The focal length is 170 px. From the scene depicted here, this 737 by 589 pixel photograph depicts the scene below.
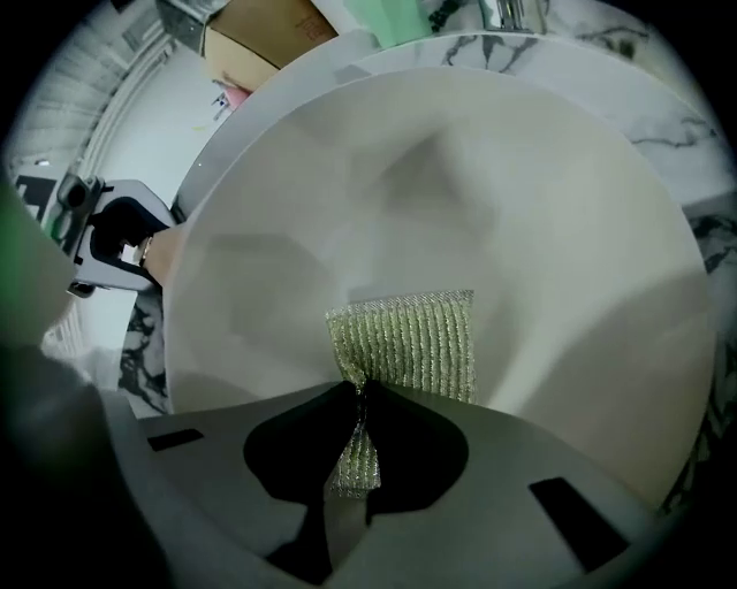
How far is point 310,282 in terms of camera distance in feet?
0.42

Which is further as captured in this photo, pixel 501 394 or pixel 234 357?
pixel 234 357

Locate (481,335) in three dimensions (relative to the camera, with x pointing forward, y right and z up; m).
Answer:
(0.103, 0.078, -0.027)

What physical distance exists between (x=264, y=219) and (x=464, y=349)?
0.567ft

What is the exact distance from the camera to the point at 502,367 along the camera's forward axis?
0.09 meters

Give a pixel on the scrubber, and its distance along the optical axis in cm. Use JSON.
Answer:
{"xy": [409, 342], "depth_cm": 11.1}

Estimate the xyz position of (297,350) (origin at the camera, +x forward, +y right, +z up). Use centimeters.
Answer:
(12.0, -5.1, -4.1)

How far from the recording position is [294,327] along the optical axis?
0.12 m

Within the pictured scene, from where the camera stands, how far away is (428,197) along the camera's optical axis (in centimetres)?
12.8

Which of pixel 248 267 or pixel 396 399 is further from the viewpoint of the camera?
pixel 248 267

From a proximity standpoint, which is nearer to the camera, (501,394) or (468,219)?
(501,394)

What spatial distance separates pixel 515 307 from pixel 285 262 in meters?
0.17

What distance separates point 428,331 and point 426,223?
0.09m

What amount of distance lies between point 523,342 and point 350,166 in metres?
0.18

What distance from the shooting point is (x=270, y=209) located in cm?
11.1

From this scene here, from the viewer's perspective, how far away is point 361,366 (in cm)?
11.0

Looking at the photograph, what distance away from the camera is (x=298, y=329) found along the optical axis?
124mm

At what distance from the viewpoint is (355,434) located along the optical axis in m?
0.10
